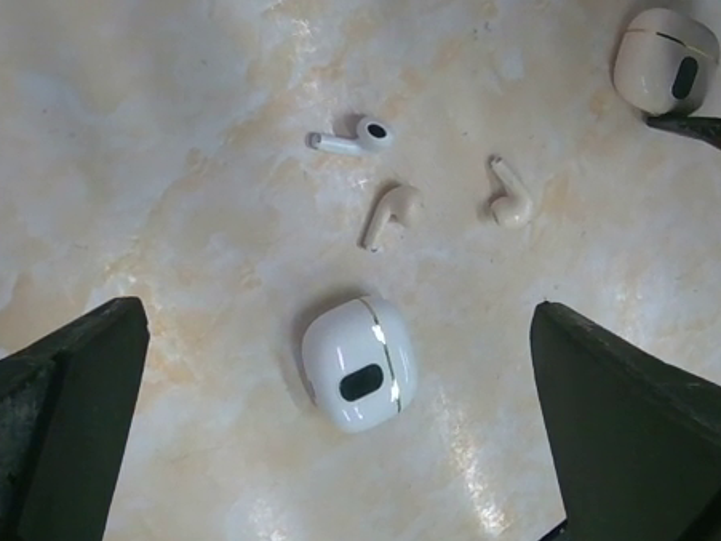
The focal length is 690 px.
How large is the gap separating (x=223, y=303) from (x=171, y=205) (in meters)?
0.043

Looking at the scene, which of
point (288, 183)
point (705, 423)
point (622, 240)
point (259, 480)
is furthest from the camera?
point (622, 240)

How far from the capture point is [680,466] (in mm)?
84

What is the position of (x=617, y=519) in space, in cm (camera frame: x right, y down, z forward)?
(3.7, 3.6, 10.4)

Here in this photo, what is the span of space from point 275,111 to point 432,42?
73 millimetres

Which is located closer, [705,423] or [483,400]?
[705,423]

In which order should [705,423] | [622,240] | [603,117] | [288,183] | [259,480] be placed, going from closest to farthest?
[705,423]
[288,183]
[259,480]
[603,117]
[622,240]

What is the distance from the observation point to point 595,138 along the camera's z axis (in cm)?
33.1

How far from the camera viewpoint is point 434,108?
0.285 m

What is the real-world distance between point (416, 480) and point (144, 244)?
0.573ft

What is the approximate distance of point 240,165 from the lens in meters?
0.254

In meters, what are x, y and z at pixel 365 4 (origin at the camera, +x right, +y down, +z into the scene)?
(0.002, -0.102, 0.259)

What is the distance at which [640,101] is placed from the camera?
320 millimetres

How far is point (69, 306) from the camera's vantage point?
0.239 m

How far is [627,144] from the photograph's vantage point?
13.44 inches

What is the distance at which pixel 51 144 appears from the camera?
0.222 m

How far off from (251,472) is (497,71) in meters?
0.199

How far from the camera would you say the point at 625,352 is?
0.366 feet

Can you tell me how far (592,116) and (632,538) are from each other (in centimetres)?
26.2

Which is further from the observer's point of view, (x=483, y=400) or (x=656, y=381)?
(x=483, y=400)

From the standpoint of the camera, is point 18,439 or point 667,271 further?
point 667,271

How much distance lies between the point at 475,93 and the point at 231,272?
12.8 cm

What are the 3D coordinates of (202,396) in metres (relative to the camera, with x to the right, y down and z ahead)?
(-0.062, 0.049, 0.271)
